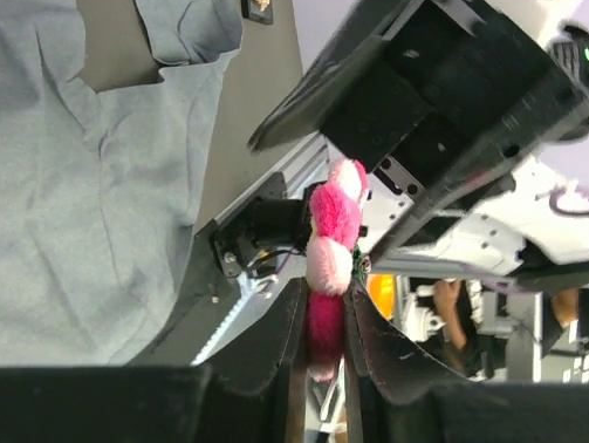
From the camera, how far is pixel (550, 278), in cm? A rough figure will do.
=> 49 cm.
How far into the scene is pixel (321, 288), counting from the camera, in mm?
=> 118 mm.
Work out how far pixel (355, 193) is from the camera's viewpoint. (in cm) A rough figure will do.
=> 13 cm.
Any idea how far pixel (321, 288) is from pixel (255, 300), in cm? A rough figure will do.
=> 52 cm.
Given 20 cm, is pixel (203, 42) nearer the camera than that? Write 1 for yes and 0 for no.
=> 0
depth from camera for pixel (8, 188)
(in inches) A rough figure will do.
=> 12 in.
